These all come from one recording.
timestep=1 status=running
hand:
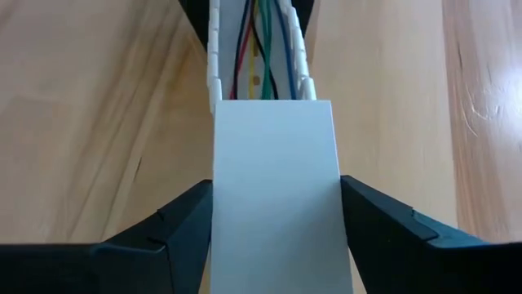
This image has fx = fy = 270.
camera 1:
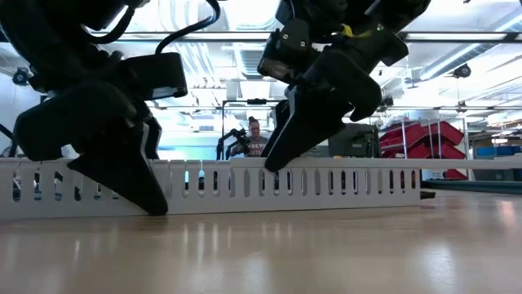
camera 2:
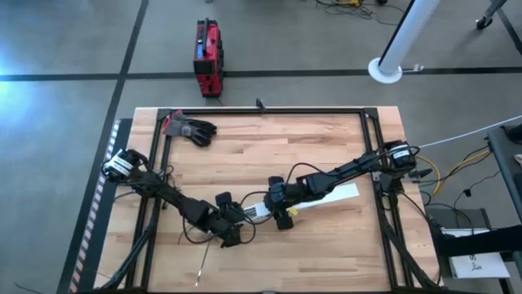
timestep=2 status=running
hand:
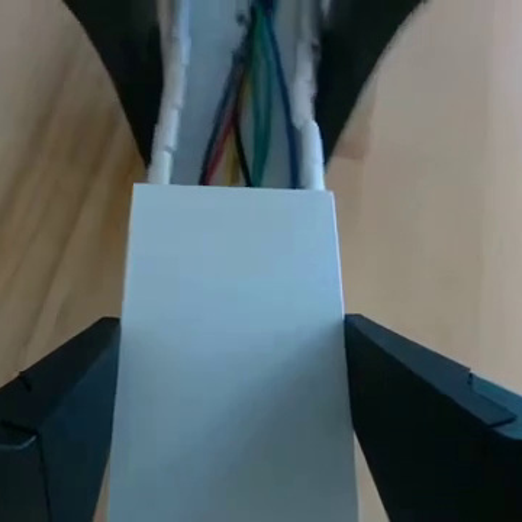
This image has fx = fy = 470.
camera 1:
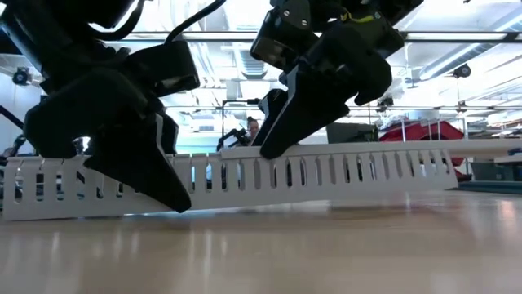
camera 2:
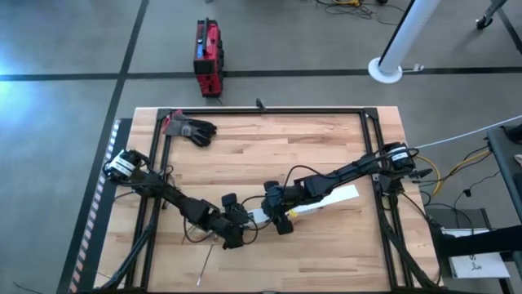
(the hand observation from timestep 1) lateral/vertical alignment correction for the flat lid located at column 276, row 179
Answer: Left by 5 mm and up by 10 mm.
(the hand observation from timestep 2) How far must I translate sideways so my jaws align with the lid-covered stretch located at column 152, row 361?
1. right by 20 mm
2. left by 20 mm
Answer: 2
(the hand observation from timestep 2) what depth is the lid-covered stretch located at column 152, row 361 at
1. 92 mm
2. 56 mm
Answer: 1
